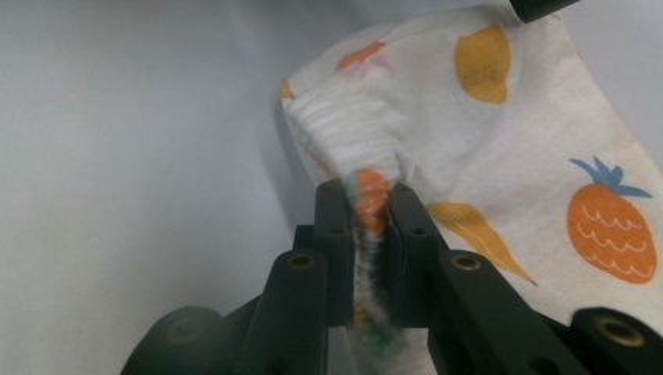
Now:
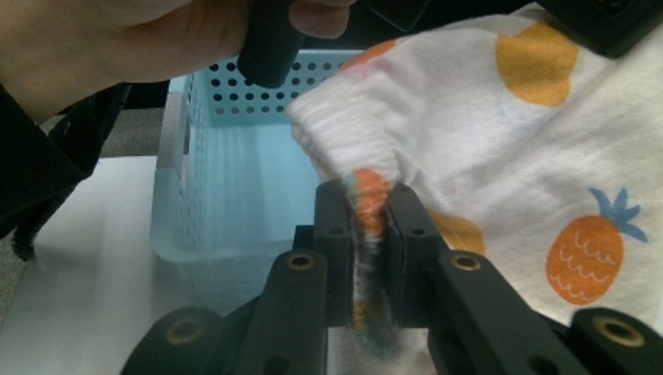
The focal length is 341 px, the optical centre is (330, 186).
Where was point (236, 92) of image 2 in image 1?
out of view
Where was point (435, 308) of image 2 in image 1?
on the gripper
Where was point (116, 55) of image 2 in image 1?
out of view
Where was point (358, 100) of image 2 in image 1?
moved
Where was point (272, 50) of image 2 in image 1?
out of view
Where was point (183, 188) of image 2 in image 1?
out of view
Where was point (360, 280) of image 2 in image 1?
moved
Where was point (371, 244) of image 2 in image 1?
moved
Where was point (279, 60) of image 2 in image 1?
out of view
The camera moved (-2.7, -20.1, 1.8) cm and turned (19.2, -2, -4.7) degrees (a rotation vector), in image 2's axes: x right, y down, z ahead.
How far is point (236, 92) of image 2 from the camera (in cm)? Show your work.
Match in image 1: out of view, so can't triangulate
Depth ≈ 32.3 cm
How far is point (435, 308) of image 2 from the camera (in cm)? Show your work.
Match in image 1: it moves with the camera, so can't triangulate
Depth ≈ 7.0 cm
